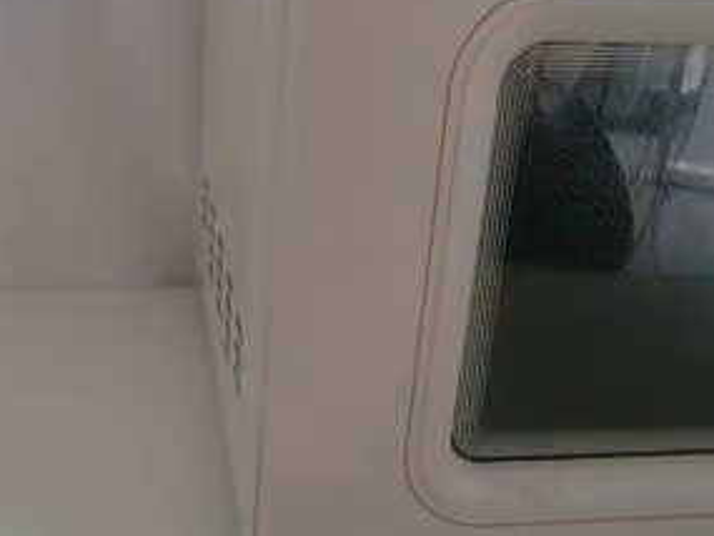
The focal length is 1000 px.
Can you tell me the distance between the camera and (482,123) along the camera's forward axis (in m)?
0.25

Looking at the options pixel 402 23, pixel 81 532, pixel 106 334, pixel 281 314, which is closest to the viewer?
pixel 402 23

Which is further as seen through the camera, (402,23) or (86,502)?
(86,502)

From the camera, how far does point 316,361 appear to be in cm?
27.3

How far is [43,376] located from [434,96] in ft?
0.96

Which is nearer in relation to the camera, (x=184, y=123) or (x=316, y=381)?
(x=316, y=381)

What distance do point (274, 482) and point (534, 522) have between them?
0.266 feet

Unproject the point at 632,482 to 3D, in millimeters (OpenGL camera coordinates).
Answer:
(82, -65, -313)

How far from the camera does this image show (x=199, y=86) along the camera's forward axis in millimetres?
521

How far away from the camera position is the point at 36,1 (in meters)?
0.49

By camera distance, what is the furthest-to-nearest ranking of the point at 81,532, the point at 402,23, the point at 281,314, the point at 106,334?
1. the point at 106,334
2. the point at 81,532
3. the point at 281,314
4. the point at 402,23

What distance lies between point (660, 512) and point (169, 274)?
12.81 inches

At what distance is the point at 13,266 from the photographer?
541 mm

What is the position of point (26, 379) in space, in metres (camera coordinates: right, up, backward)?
(-0.158, -0.054, -0.463)

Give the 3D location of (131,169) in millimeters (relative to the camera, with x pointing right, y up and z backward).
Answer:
(-124, 54, -533)

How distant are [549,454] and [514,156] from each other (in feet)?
0.32

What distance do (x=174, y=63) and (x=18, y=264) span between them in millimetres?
143

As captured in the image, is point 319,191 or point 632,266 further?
point 632,266

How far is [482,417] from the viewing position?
0.30 metres

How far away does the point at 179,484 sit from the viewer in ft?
1.34

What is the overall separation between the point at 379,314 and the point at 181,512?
0.17 meters

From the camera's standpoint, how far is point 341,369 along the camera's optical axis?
27.5cm

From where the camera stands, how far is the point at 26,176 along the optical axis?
522 millimetres
